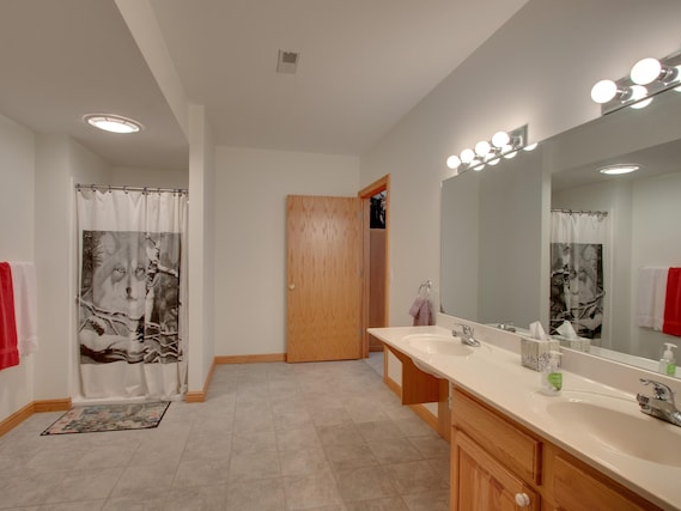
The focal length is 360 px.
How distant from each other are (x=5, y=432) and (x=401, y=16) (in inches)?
148

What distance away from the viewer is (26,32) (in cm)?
156

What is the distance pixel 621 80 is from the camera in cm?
134

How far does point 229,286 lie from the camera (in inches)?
169

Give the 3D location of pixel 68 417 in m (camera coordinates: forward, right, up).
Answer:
(2.81, -2.13, -1.27)

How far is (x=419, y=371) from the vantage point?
96.6 inches

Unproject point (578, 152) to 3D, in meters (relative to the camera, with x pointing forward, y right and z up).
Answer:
(1.54, 1.03, 0.45)

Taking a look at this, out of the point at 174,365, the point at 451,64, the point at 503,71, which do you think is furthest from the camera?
the point at 174,365

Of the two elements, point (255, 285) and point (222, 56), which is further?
point (255, 285)

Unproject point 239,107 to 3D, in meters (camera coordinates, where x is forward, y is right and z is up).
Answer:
(3.15, -0.88, 1.31)

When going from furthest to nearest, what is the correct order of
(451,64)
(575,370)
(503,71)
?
1. (451,64)
2. (503,71)
3. (575,370)

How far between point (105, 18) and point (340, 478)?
2.53m

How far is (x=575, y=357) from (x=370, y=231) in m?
3.62

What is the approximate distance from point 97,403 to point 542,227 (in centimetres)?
360

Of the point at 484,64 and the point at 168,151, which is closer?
the point at 484,64

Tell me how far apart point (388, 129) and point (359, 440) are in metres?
2.85

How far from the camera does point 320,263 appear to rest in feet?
14.5

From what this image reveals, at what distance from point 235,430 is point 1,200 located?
2.30 m

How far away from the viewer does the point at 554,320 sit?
167cm

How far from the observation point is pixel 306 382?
3681 mm

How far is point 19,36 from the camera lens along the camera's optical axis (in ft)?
5.19

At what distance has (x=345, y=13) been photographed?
1940mm

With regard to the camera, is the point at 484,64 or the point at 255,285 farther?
the point at 255,285
